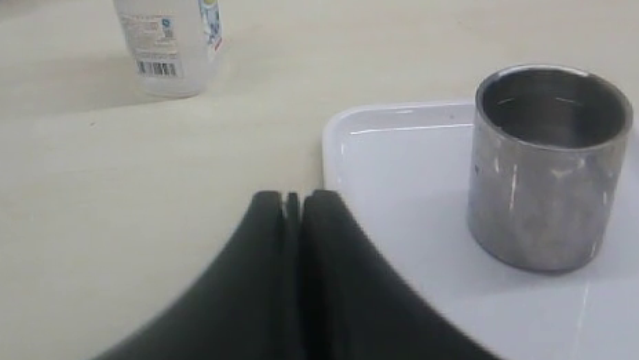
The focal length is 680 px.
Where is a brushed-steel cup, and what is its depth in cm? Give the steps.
Pixel: (551, 124)
Edge pixels: (542, 271), (556, 66)
Span in pixels = √((556 − 542)² + (271 − 66)²) = 205 px
True span ≈ 10.3 cm
Depth = focal length × true span / span in pixels = 680 × 10.3 / 205 = 34.2 cm
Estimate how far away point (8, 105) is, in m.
0.509
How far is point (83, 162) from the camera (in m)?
0.445
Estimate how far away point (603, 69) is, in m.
0.489
